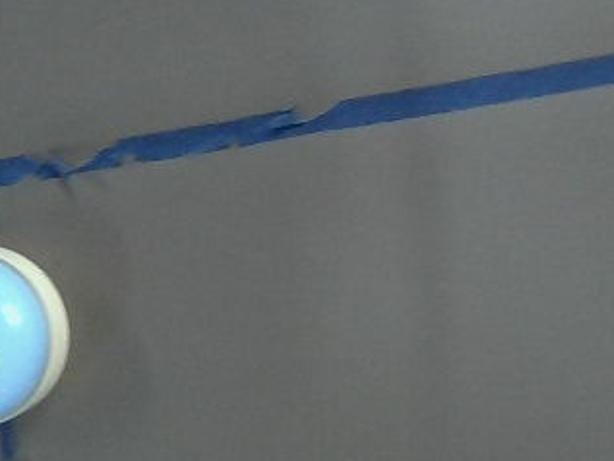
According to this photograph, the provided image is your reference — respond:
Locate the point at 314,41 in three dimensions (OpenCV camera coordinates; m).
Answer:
(0.003, -0.065, 0.309)

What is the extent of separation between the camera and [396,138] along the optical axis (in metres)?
0.31

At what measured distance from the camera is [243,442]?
31.4cm

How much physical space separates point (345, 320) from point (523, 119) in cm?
9.0

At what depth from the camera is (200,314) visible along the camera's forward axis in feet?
1.03

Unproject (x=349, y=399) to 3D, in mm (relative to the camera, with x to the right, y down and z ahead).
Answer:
(15, 58, 310)

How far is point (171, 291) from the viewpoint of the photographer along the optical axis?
0.31 m

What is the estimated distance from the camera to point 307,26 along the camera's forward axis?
1.014 ft

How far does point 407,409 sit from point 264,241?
0.08 meters

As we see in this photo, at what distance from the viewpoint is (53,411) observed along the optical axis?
0.32 m

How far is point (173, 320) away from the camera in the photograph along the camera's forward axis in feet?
1.03

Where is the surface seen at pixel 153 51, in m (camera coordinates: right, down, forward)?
(-0.054, -0.063, 0.313)

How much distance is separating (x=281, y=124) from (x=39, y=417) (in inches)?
5.38

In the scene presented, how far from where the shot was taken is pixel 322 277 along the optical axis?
0.31 metres

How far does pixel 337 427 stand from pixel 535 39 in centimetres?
14.7

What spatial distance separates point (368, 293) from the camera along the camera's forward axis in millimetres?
309

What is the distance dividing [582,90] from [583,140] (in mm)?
17
